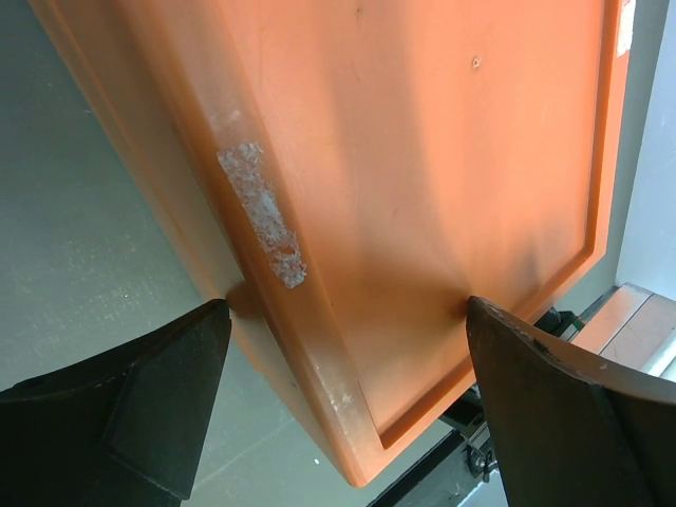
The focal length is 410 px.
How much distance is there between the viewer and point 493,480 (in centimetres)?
61.1

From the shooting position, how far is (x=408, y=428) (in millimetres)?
148

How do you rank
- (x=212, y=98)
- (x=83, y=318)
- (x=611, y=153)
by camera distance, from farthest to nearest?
1. (x=83, y=318)
2. (x=611, y=153)
3. (x=212, y=98)

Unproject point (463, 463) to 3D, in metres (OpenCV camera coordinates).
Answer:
(0.155, 0.270, 0.529)

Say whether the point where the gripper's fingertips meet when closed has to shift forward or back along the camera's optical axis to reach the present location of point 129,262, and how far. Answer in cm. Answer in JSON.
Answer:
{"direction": "forward", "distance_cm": 6.4}

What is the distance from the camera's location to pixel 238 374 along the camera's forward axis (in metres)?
0.278

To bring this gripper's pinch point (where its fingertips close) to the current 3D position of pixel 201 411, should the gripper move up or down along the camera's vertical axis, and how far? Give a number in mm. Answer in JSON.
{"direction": "down", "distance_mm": 28}

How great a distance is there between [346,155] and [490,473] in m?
0.636

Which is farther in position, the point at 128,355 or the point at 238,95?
the point at 128,355

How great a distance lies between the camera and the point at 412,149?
104 millimetres

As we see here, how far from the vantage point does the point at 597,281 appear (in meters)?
0.627

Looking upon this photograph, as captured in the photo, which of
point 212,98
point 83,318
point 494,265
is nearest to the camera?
point 212,98

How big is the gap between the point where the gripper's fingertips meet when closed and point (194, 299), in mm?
128

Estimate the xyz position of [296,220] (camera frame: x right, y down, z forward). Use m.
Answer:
(-0.010, -0.007, 0.089)

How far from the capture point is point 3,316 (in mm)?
188

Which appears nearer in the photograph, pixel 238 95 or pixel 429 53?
pixel 238 95

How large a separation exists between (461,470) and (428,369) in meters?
0.472

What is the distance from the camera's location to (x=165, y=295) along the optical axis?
23.0 centimetres

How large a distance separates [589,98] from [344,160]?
116 millimetres

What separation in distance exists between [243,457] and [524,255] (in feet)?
0.841

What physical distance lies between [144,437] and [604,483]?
90 millimetres

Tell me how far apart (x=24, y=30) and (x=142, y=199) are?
0.079 m

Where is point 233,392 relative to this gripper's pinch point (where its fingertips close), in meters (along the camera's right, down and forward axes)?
(-0.076, 0.075, 0.132)

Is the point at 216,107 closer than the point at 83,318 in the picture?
Yes

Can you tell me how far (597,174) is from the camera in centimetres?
17.3

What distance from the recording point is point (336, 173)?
0.303ft

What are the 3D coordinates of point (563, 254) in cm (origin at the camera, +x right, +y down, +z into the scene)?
(9.9, 0.0, 18.4)
